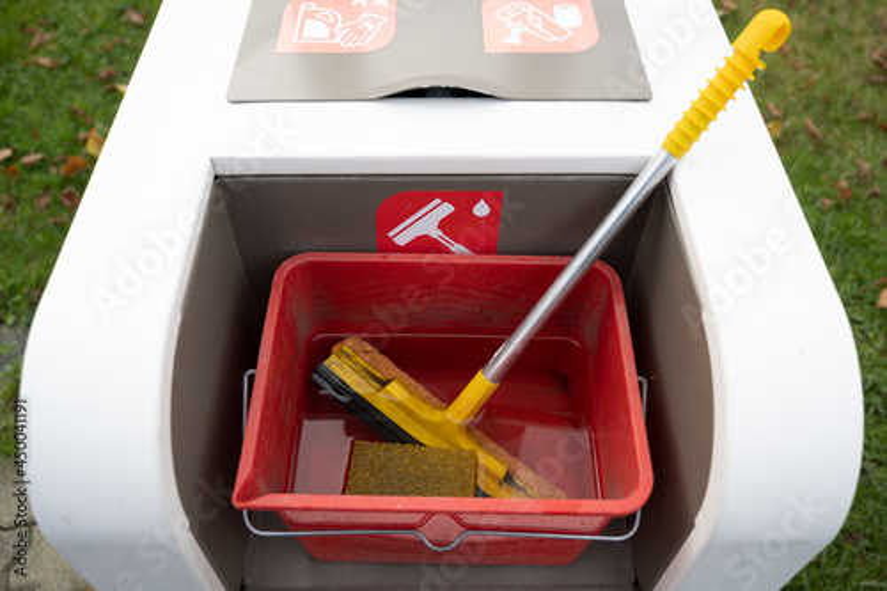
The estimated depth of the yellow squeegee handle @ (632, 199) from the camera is 77 centimeters.
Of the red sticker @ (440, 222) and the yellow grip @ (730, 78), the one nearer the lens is the yellow grip.
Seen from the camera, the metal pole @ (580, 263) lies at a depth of 79 centimeters.
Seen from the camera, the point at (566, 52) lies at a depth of 85 centimeters.
